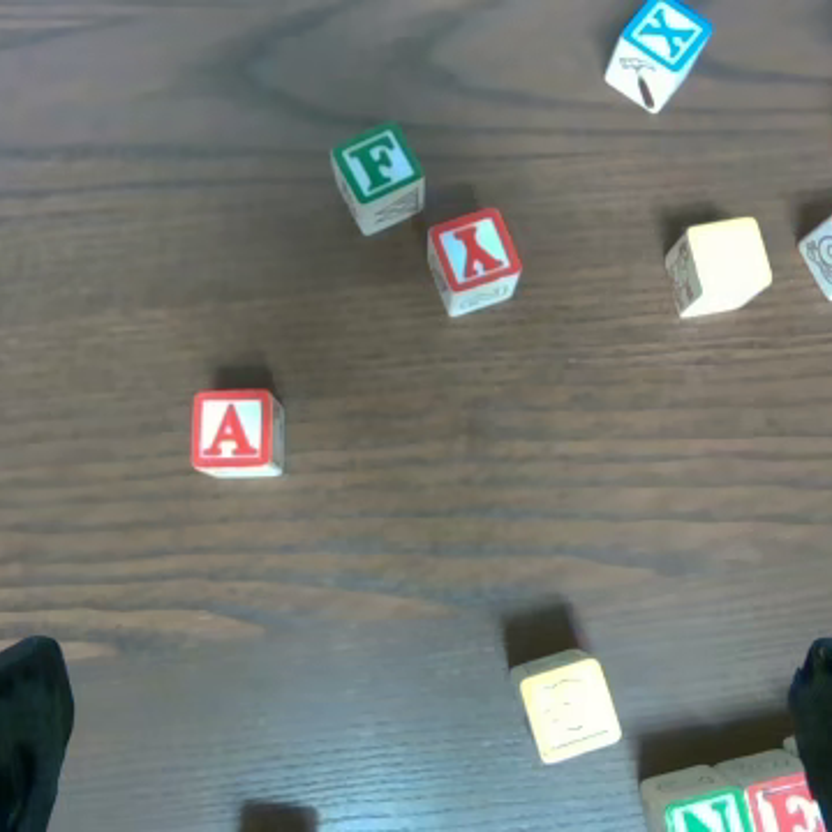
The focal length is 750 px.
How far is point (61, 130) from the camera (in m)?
0.346
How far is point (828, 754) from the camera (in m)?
0.084
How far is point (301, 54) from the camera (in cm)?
35.6
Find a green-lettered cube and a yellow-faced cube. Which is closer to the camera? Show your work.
Green-lettered cube: at (377, 165), depth ≈ 31.1 cm
Yellow-faced cube: at (562, 680), depth ≈ 27.2 cm
Depths: 27.2 < 31.1
Closer: yellow-faced cube
